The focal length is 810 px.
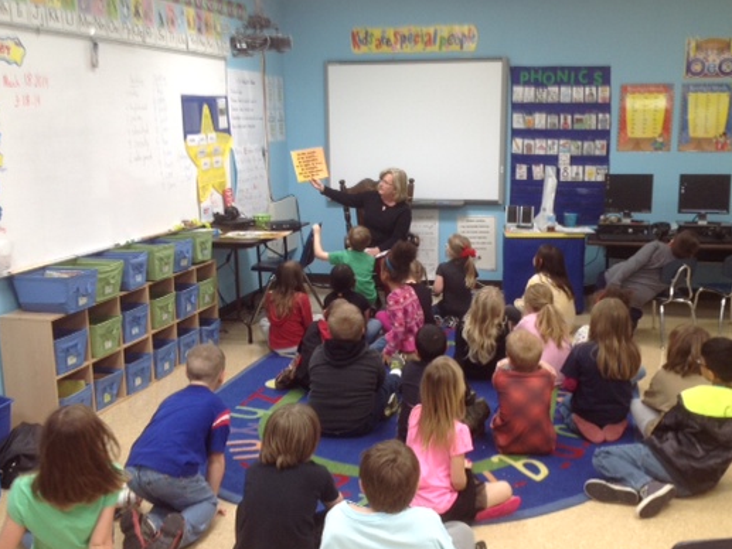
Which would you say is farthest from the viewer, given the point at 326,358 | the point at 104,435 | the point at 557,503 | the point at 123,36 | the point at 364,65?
the point at 364,65

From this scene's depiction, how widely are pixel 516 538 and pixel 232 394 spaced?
2.22 metres

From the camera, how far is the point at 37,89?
4444mm

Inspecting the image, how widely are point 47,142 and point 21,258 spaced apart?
66 cm

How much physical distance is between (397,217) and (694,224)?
8.11 ft

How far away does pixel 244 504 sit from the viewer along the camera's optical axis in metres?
2.76

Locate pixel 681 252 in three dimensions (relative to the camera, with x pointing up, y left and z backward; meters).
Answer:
(0.16, -2.27, -5.78)

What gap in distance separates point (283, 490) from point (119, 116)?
10.9 feet

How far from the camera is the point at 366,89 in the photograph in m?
7.72

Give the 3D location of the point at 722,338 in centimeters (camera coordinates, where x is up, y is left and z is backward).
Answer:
(-26, -147, -330)

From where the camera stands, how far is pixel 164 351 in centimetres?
526

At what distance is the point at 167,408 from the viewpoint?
10.4 feet

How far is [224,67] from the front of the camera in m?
6.62

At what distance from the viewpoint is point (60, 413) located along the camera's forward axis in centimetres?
258

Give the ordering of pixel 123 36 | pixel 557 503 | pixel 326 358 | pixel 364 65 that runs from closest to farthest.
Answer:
pixel 557 503
pixel 326 358
pixel 123 36
pixel 364 65

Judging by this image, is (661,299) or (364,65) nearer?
(661,299)

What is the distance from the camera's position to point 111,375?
468 cm

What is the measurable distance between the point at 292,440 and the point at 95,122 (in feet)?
10.0

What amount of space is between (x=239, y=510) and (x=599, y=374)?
6.40 ft

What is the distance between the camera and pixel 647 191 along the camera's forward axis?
684 centimetres

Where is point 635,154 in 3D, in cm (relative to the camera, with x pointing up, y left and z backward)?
(107, -241, -722)

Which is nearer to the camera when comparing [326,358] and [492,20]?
[326,358]

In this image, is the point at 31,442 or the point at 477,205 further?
the point at 477,205
